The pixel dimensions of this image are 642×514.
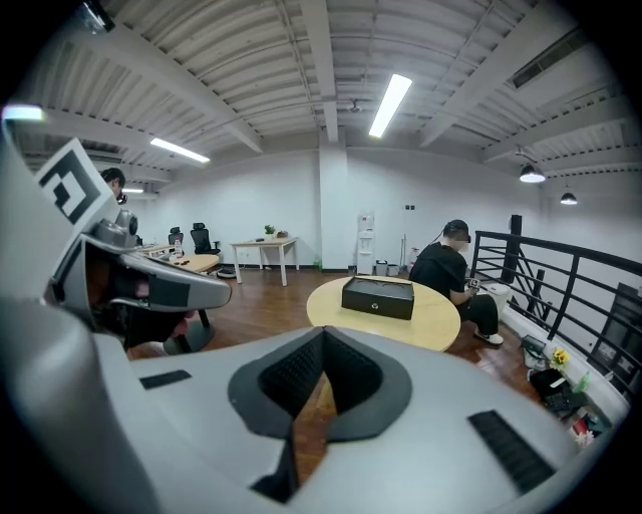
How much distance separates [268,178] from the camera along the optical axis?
9.832 ft

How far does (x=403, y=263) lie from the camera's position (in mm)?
2931

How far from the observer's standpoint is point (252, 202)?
10.332 ft

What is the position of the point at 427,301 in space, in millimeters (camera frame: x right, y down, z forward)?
(419, 188, 513)

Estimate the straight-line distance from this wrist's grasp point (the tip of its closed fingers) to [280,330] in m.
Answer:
1.536

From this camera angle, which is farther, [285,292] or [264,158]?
[264,158]

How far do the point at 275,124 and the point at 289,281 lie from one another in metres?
2.964

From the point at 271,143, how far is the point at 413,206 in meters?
3.309

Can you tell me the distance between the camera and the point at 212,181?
3.156 metres

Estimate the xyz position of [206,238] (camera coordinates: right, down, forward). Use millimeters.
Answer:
(-3051, -412, 3428)

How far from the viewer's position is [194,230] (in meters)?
3.125

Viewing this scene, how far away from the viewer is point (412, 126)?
213.3cm

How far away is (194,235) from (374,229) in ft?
13.998

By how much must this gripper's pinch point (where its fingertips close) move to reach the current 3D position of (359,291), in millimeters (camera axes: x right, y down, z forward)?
(134, 74, 387)

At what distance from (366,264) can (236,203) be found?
3216 millimetres

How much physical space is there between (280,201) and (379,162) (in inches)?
86.90

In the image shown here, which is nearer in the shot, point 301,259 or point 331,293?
point 331,293

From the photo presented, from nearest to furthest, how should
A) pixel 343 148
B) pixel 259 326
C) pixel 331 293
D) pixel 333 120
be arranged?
1. pixel 331 293
2. pixel 259 326
3. pixel 333 120
4. pixel 343 148

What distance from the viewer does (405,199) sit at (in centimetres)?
273.4

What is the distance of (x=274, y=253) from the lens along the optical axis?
10.884 feet

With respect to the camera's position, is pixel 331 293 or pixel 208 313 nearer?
pixel 331 293

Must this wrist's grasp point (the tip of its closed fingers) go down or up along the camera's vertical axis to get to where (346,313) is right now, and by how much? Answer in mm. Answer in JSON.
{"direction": "down", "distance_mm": 147}

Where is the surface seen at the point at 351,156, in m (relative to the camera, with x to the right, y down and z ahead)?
(0.600, -1.971, 2.713)

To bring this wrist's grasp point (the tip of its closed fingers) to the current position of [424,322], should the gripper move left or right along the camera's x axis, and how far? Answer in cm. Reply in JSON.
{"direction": "right", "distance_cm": 32.7}

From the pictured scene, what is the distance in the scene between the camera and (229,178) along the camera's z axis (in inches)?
121.68

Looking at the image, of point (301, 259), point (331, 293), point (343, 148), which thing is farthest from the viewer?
point (301, 259)

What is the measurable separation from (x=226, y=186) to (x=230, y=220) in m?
0.851
